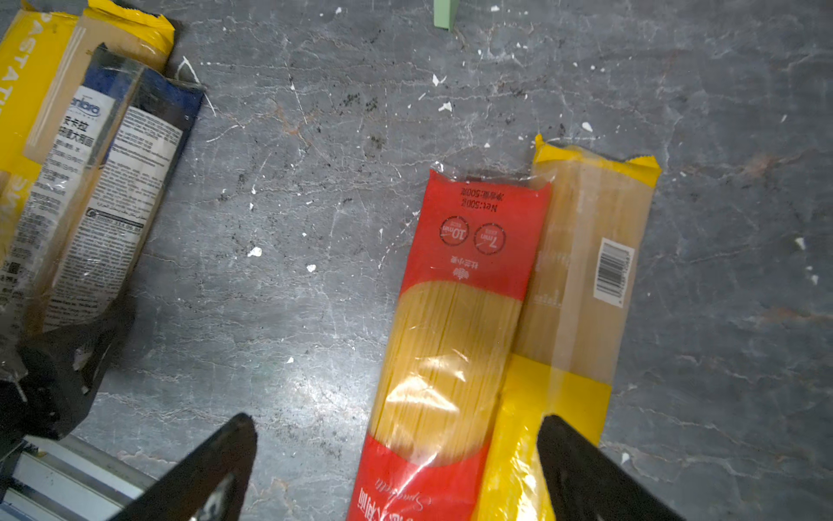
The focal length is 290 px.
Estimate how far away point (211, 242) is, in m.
0.254
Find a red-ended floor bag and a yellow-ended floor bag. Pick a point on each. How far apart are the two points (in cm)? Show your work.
Red-ended floor bag: pixel (456, 338), depth ≈ 19.4 cm
Yellow-ended floor bag: pixel (582, 288), depth ≈ 18.3 cm
Offset in the image plane ≈ 8.4 cm
Depth offset = 19.4 - 18.3 = 1.1 cm
Straight-line distance = sqrt(offset in the image plane^2 + depth offset^2) = sqrt(8.4^2 + 1.1^2) = 8.5 cm
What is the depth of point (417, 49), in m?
0.250
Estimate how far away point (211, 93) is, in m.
0.270
